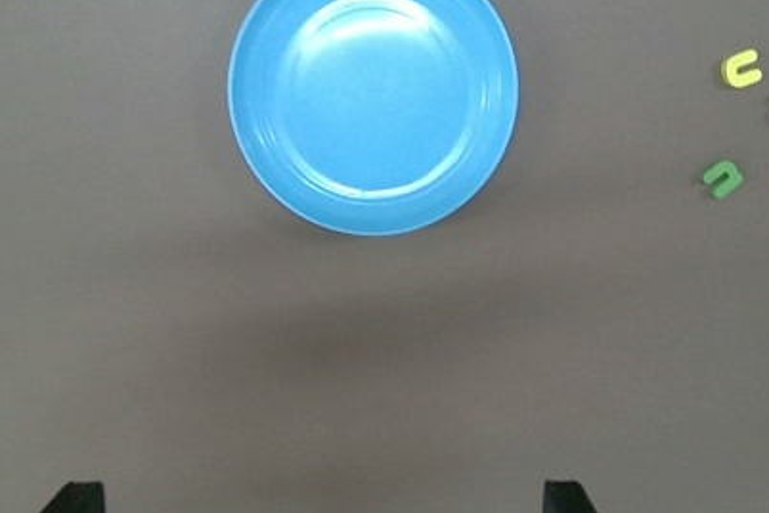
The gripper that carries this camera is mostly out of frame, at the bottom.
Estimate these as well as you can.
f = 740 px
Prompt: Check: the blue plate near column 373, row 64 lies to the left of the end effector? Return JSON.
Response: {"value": false}

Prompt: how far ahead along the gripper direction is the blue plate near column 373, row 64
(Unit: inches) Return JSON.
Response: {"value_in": 14.5}

